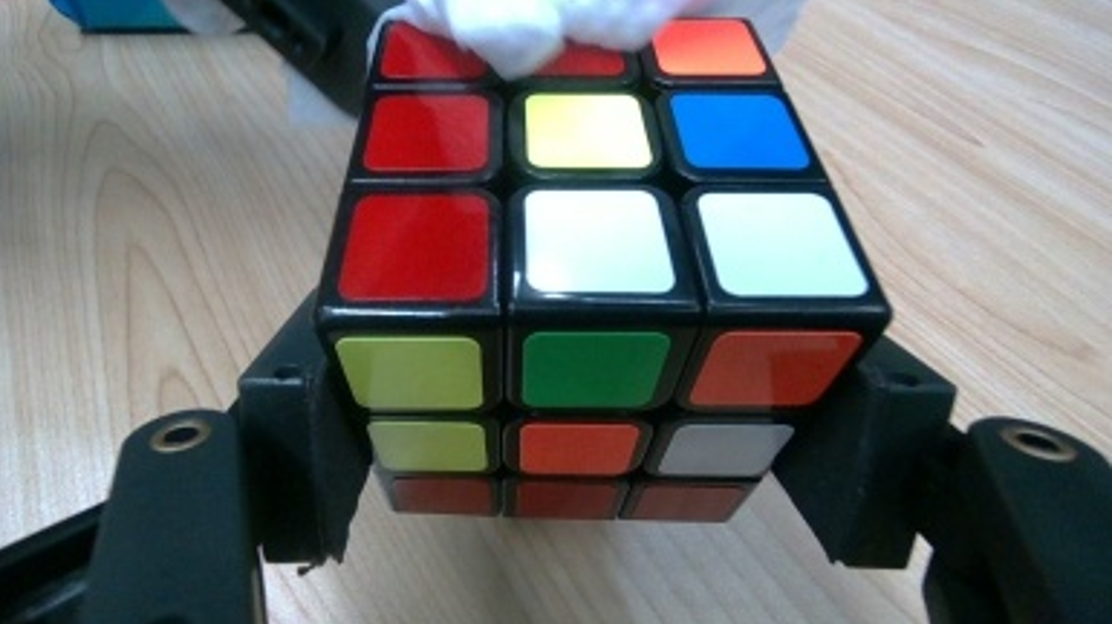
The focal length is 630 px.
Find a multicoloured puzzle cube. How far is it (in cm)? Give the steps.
Location: (599, 296)
Edges: (324, 271), (870, 271)
Size in the image = 870 - 324 = 546 px
Physical size ~ 4.9 cm
Depth = focal length * physical size / size in the image = 630 * 4.9 / 546 = 5.7 cm
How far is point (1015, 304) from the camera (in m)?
0.186
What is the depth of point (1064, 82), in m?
0.263
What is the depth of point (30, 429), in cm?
15.1
